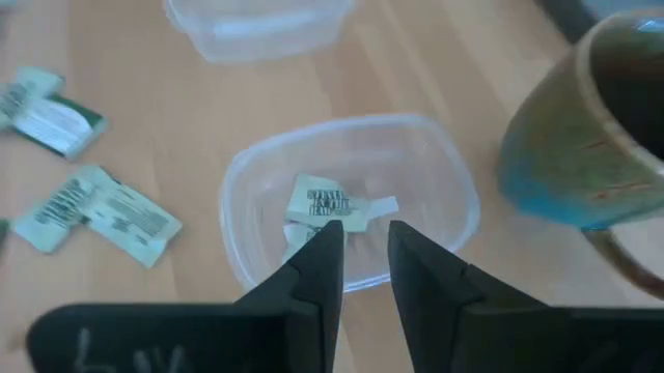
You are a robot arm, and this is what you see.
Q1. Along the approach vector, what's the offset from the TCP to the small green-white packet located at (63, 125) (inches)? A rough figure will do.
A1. Approximately 6 in

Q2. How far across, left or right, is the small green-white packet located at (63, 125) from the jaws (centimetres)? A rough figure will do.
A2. Left 21 cm

